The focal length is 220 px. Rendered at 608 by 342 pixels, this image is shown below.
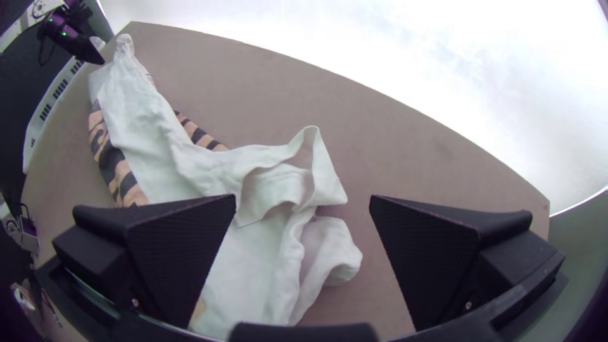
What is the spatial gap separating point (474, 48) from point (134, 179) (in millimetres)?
463

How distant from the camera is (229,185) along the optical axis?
18.5 centimetres

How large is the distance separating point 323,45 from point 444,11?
204 millimetres

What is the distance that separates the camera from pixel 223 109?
279mm

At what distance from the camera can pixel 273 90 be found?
0.292m

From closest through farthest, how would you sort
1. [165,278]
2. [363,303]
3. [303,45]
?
1. [165,278]
2. [363,303]
3. [303,45]

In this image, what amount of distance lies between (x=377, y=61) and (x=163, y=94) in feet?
1.168

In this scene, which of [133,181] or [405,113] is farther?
[405,113]

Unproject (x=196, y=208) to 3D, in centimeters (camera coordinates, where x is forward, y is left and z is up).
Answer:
(6.8, 3.9, -2.2)

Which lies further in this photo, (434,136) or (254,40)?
(254,40)

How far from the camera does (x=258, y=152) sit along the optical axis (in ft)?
0.653

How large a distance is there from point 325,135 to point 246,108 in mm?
110

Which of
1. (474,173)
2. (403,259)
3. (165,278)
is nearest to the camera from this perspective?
(165,278)

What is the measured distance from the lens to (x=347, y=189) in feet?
0.755

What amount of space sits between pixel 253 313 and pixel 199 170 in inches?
5.72

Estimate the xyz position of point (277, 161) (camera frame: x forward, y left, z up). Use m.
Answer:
(0.189, 0.023, -0.014)

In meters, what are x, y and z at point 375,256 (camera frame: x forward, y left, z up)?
(0.196, -0.073, -0.116)

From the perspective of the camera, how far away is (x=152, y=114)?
227mm

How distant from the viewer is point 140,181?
0.198 meters

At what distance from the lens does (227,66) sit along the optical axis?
12.47 inches

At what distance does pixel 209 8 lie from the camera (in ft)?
1.195

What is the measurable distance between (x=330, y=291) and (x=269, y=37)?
0.388m
